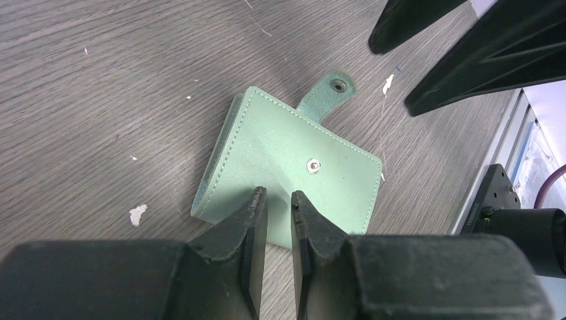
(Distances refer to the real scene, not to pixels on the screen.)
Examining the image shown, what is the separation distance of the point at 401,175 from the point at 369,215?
0.293 feet

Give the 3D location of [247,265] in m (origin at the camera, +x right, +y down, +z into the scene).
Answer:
(-0.009, 0.026, 0.072)

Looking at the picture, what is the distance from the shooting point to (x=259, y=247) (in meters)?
0.100

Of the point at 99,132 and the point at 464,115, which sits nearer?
the point at 99,132

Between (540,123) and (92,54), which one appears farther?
(540,123)

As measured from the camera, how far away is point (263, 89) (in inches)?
7.46

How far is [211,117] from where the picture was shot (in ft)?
0.544

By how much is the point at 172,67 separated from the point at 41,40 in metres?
0.056

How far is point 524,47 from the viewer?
111mm

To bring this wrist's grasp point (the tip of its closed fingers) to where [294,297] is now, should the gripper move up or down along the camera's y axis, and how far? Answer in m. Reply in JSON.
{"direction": "down", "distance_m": 0.065}

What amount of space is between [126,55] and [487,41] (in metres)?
0.161

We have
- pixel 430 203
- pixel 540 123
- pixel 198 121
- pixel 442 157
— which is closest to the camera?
pixel 198 121

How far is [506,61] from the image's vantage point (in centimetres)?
11.8

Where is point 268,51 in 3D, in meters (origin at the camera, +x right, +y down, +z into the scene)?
(-0.010, -0.076, 0.197)

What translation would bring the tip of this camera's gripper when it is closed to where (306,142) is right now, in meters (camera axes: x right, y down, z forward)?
(0.016, -0.029, 0.017)

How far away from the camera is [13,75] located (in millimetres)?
120

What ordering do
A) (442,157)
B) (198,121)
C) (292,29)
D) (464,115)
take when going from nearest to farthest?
(198,121) → (292,29) → (442,157) → (464,115)

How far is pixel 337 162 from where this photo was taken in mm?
175

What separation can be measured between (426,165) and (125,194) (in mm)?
257

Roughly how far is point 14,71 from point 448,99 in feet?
0.631

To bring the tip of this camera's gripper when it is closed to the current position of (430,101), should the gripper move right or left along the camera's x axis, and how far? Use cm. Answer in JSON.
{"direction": "right", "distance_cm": 7.1}

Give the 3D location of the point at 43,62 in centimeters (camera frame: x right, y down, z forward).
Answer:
(-10.6, -4.4, 12.7)

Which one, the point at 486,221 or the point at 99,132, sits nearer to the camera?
the point at 99,132

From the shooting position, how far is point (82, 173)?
12.7cm

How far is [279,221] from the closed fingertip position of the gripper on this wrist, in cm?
1.8

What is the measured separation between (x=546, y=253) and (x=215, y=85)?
0.306 metres

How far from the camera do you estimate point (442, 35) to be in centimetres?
34.9
